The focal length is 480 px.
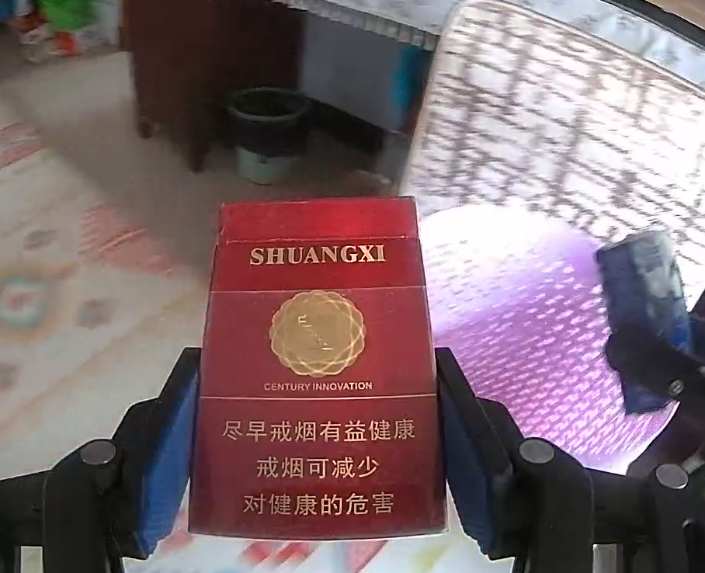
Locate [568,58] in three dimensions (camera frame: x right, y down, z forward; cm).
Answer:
(23.9, -23.7, 43.4)

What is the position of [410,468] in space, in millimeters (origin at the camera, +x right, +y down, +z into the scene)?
(13, 40, 100)

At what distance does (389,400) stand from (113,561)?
0.07 meters

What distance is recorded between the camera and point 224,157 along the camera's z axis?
1.66 metres

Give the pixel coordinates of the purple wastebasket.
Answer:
[524,332]

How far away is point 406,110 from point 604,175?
0.91 meters

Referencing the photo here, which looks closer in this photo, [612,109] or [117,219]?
[117,219]

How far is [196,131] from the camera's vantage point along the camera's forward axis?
4.877 ft

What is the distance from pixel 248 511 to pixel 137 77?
71.24 inches

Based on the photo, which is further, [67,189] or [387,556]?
[67,189]

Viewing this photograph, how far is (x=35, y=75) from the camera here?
6.665ft

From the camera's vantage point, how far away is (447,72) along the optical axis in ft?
1.68

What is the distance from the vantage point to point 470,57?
490 millimetres

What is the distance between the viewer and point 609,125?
17.24 inches

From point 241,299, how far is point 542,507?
0.08 m

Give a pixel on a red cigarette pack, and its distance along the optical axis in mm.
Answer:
(318, 379), 108 mm

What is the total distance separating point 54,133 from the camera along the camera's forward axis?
1.67m

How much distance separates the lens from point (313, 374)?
0.357 feet

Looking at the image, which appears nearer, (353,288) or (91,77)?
(353,288)
